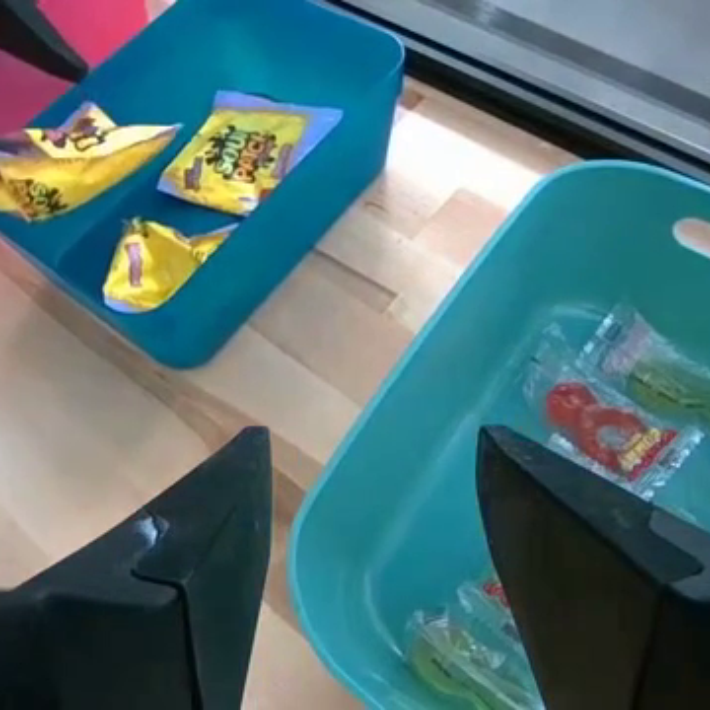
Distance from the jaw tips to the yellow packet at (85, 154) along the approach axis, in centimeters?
15.3 centimeters
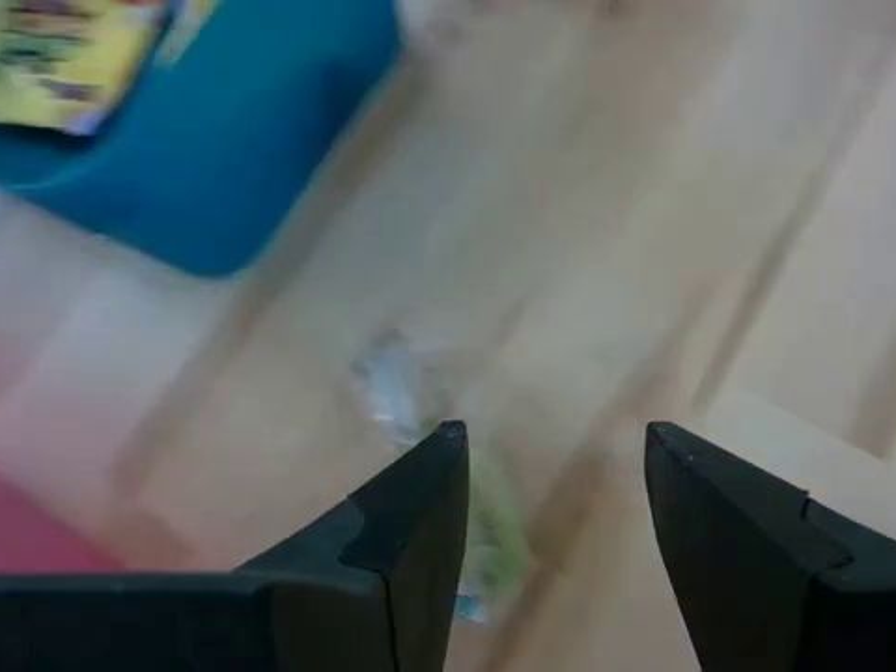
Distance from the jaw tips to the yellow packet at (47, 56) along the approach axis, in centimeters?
12.5 centimeters
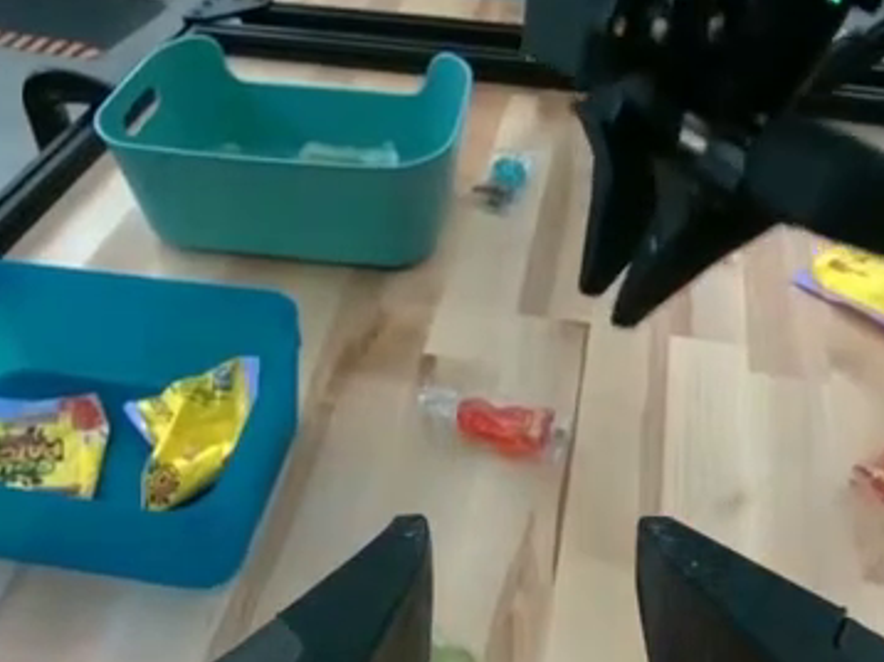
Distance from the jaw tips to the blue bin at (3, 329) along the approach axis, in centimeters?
29.1 centimeters
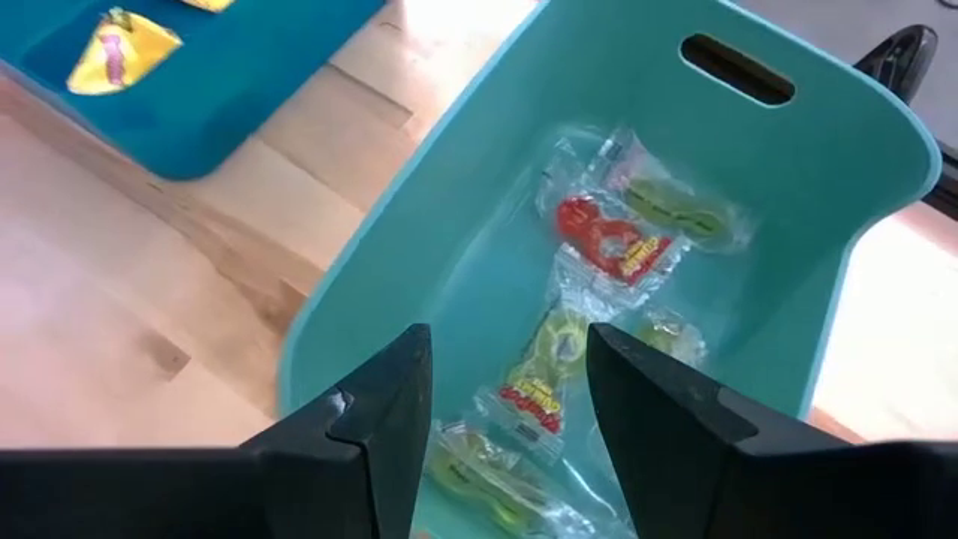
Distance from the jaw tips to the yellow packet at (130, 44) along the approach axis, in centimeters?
13.1 centimeters
